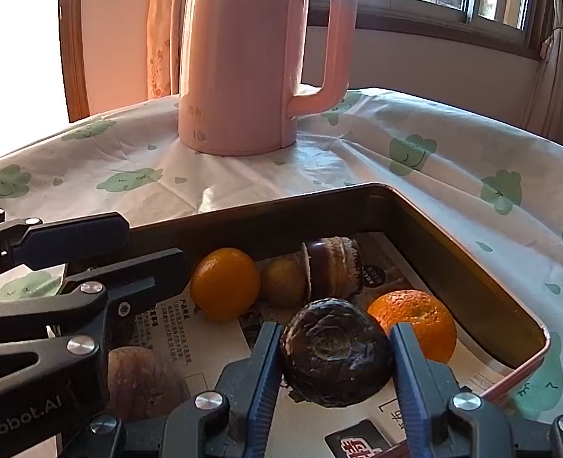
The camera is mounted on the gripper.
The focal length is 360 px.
(1) Give the depth of point column 290, row 255 relative to the camera. Use millimeters.
Solution: 228 mm
(2) Now determine: point column 543, row 168 or point column 468, row 437, which is farther from the camera?
Solution: point column 543, row 168
(3) How far does point column 559, row 339 lie from the point of view of this shot? Use millimeters.
Solution: 165 mm
(4) I need to know: is point column 111, row 146 nearer the camera than point column 448, row 39 is? Reply YES or NO.
Solution: YES
(5) How far away from the viewer does point column 136, row 289 sit? Use millimeters.
Solution: 110 mm
